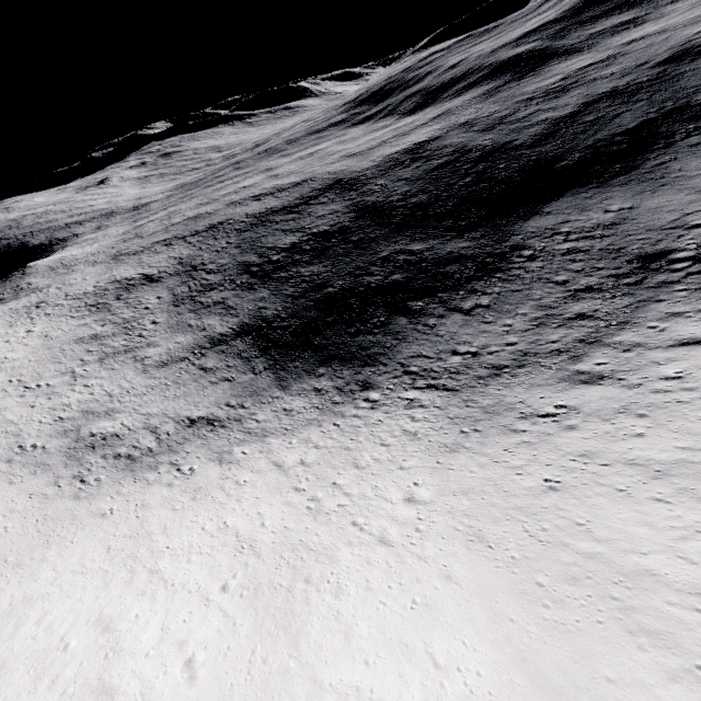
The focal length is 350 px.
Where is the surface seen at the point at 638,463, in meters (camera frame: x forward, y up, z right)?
(17.33, -5.60, 14.21)

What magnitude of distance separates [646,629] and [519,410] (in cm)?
1350

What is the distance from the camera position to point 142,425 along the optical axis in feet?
114

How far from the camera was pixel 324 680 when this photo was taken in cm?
1268

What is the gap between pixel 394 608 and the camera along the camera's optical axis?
14.8m

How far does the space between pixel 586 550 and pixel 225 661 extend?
15.7 metres

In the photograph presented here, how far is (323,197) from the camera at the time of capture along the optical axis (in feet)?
234

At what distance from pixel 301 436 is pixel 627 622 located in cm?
2306

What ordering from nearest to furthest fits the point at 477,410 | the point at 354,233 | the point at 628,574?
the point at 628,574 → the point at 477,410 → the point at 354,233

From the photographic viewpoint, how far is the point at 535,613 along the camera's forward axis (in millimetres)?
13102

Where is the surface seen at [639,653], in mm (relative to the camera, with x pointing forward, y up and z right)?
(11102, -9592, 9141)

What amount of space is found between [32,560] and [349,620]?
75.2ft

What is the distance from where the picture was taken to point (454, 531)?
1780 cm

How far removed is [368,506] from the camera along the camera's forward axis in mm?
21219

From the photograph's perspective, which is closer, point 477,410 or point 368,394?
point 477,410

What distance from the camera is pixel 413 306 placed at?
128ft

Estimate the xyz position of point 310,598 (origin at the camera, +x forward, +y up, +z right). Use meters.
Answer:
(16.25, -11.50, -1.85)

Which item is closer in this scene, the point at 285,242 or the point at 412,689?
the point at 412,689

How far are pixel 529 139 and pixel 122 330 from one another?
67031mm

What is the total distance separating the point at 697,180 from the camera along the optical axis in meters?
32.7

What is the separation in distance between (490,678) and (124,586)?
64.6 ft

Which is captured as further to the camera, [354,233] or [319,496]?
[354,233]

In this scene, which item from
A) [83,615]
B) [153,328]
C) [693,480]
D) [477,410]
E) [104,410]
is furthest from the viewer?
[153,328]
